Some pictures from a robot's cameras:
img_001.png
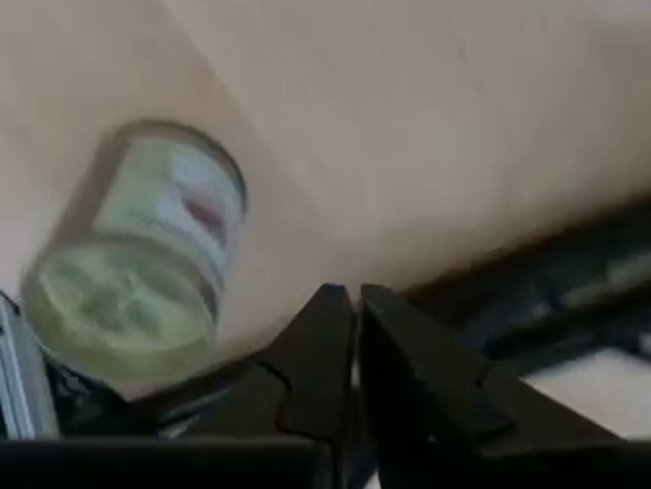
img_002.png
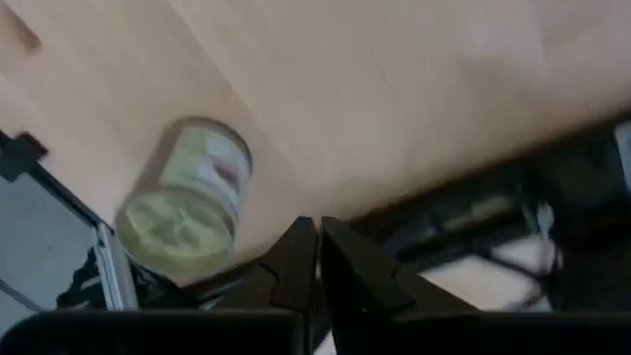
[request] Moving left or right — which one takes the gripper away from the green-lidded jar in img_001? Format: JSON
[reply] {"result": "right"}
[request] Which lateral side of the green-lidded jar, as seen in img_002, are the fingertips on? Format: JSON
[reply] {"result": "right"}
